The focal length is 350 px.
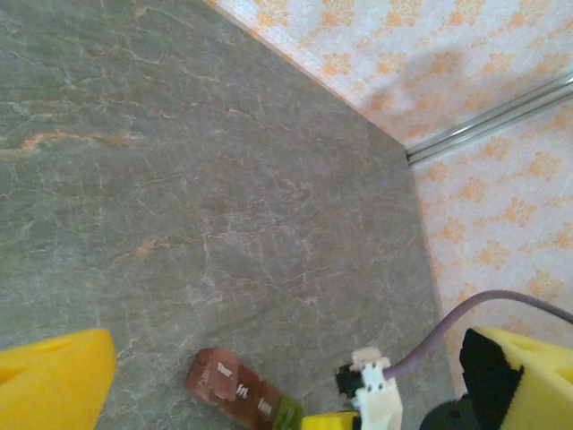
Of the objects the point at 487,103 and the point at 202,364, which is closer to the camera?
the point at 202,364

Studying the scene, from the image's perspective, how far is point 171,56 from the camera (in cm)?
38.4

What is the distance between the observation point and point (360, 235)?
0.540 metres

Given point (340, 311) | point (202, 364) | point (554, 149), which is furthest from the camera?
point (554, 149)

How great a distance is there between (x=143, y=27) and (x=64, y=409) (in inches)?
15.52

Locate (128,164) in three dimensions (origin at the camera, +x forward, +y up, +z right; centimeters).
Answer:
(30.9, 4.5, -13.5)

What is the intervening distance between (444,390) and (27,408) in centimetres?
64.9

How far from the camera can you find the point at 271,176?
0.439 metres

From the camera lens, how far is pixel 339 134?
0.597 meters

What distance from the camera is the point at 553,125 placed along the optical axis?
650 millimetres

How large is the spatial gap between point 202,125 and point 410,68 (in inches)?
16.15

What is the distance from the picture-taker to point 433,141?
0.794m

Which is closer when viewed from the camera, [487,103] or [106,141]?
[106,141]

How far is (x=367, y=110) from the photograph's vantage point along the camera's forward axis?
0.692 m

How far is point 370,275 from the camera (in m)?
0.525

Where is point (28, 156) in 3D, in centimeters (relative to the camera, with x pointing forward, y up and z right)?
(25.6, 4.4, -18.6)

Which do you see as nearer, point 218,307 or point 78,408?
point 78,408

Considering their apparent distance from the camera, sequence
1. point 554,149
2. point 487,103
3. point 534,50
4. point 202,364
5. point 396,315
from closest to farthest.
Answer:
1. point 202,364
2. point 396,315
3. point 534,50
4. point 554,149
5. point 487,103

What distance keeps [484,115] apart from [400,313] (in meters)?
0.461

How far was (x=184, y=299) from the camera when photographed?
30.7 centimetres

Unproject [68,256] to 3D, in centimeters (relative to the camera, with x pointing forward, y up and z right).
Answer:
(25.4, -3.0, -15.5)

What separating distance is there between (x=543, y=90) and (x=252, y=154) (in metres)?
0.594

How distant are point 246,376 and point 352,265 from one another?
0.247m
